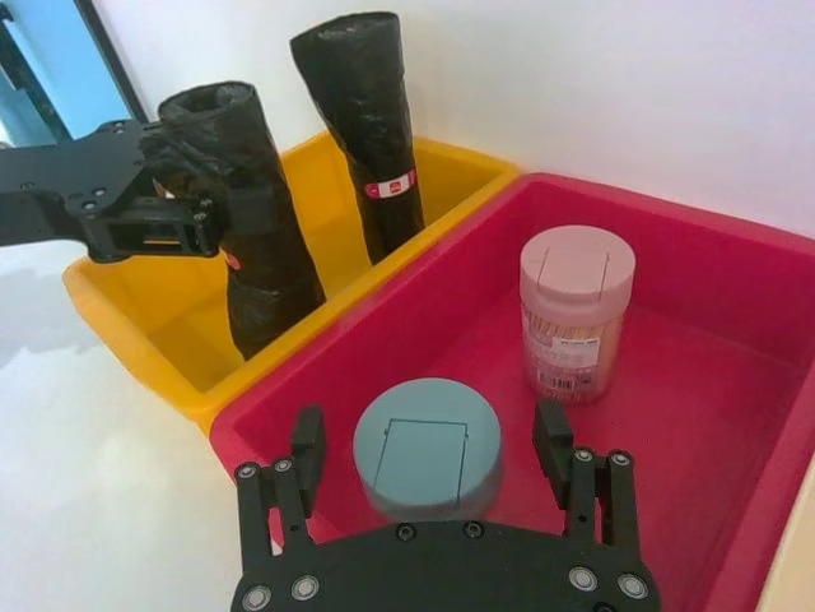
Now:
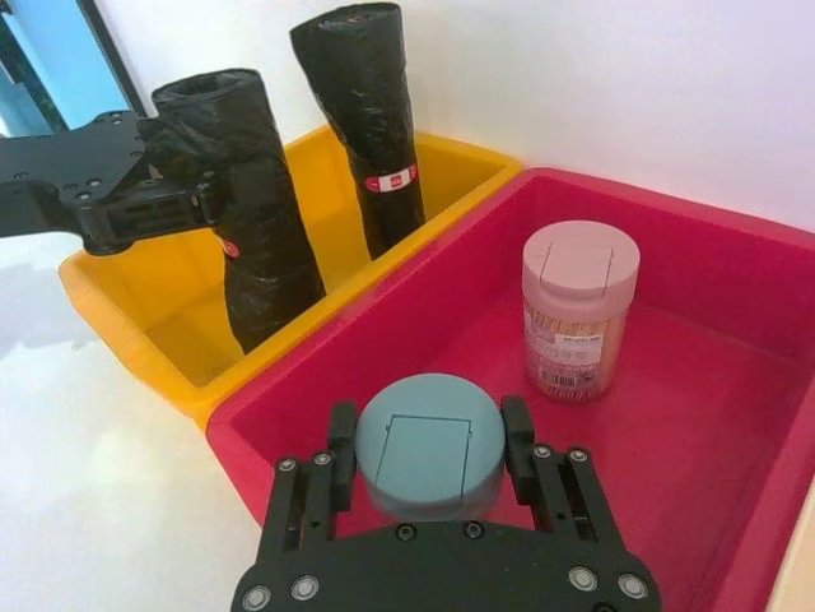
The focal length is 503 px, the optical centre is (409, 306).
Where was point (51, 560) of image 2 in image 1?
[57, 563]
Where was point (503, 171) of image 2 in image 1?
[501, 176]
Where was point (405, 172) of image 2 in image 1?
[404, 178]
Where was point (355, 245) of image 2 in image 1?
[356, 250]
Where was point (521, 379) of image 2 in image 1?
[520, 382]
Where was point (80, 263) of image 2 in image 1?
[84, 269]
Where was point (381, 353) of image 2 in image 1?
[381, 358]
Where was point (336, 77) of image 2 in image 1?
[336, 85]
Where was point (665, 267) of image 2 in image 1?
[661, 270]
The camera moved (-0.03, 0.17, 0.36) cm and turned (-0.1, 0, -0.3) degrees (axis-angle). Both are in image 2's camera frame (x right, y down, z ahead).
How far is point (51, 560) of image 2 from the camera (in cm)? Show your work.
In image 1: (57, 563)
Lens distortion: small
With the camera's turn undone = (57, 563) rotated by (0.1, 0, 0.3) degrees = (56, 560)
Parallax in x = 56 − 51 = 5 px, too small to triangulate
Depth by eye ≈ 24.5 cm
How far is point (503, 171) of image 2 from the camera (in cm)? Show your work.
In image 1: (501, 176)
Lens distortion: small
With the camera's turn undone = (501, 176) rotated by (0.1, 0, 0.3) degrees = (502, 176)
Parallax in y = 176 − 171 = 5 px, too small to triangulate
Depth by eye ≈ 30.5 cm
